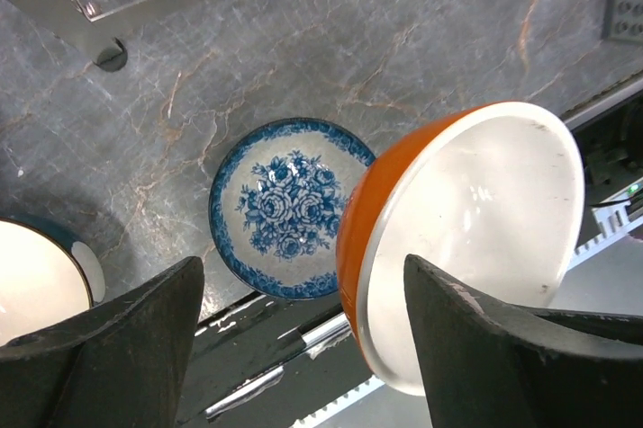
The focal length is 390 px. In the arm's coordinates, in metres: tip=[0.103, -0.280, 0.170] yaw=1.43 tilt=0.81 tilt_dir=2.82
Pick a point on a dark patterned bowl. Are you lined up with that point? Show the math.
Dark patterned bowl: pixel (291, 170)
Going straight down, the gripper lands at: (266, 224)
Error right in the image ~ 0.018 m
Error up in the image ~ 0.041 m
Image right, in the arm's axes = (cos(yaw), sin(yaw)) = (cos(1.43), sin(1.43)) = (0.140, 0.990)
Image up, in the arm's axes = (-sin(yaw), cos(yaw)) = (-0.990, 0.140)
Move = error right * image right + error up * image up = 0.018 * (0.140, 0.990) + 0.041 * (-0.990, 0.140) = (-0.038, 0.024) m
New position = tip + move = (0.103, -0.280) + (-0.038, 0.024) = (0.065, -0.256) m
Distance to move = sqrt((-0.038)**2 + 0.024**2) = 0.045 m
Lined up (within 0.02 m)? 0.045 >= 0.02, so no
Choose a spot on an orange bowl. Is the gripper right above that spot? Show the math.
Orange bowl: pixel (466, 200)
Going straight down, the gripper lands at: (266, 224)
Error right in the image ~ 0.082 m
Error up in the image ~ 0.024 m
Image right, in the arm's axes = (cos(yaw), sin(yaw)) = (cos(1.43), sin(1.43)) = (0.140, 0.990)
Image up, in the arm's axes = (-sin(yaw), cos(yaw)) = (-0.990, 0.140)
Move = error right * image right + error up * image up = 0.082 * (0.140, 0.990) + 0.024 * (-0.990, 0.140) = (-0.012, 0.085) m
New position = tip + move = (0.103, -0.280) + (-0.012, 0.085) = (0.091, -0.195) m
Distance to move = sqrt((-0.012)**2 + 0.085**2) = 0.086 m
Lined up (within 0.02 m)? 0.086 >= 0.02, so no
